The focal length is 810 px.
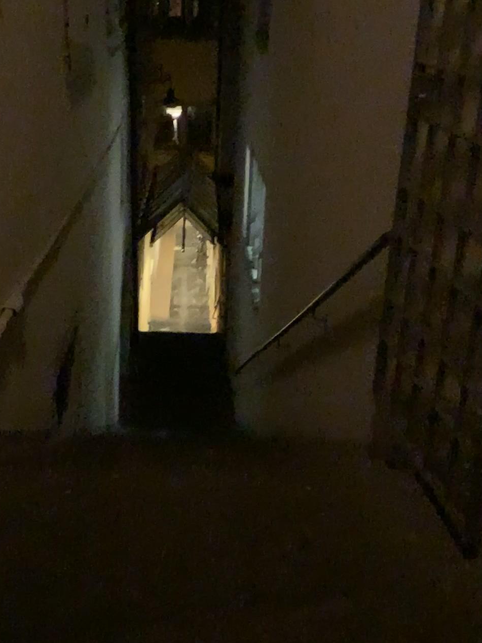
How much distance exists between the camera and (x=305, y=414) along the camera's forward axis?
442 centimetres

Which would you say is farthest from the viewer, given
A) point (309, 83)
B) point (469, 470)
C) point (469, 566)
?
point (309, 83)

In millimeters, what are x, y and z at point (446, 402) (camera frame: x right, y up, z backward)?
(595, -234, -2382)

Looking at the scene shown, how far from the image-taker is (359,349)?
4134 millimetres

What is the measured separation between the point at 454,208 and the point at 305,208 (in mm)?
2235

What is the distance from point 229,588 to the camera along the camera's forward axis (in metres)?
1.96

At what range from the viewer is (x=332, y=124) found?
4257 millimetres

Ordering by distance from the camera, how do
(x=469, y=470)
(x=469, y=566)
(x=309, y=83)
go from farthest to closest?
1. (x=309, y=83)
2. (x=469, y=470)
3. (x=469, y=566)

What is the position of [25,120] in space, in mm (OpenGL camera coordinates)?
(-1081, 1001, -3967)

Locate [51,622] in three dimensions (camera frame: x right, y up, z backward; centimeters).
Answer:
(-43, -68, -182)

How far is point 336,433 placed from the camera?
418cm

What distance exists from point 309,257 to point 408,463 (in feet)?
6.78

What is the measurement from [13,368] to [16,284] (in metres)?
0.42

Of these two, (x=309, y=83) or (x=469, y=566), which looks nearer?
(x=469, y=566)

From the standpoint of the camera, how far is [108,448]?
248 centimetres

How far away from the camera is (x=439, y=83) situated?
2.53 metres

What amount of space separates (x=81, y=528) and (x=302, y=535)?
58 cm

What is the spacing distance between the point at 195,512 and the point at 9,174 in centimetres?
217

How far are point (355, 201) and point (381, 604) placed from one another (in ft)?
8.28

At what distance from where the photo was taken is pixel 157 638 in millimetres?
1805

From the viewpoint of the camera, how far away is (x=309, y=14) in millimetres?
4567

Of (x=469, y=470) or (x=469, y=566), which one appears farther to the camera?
(x=469, y=470)
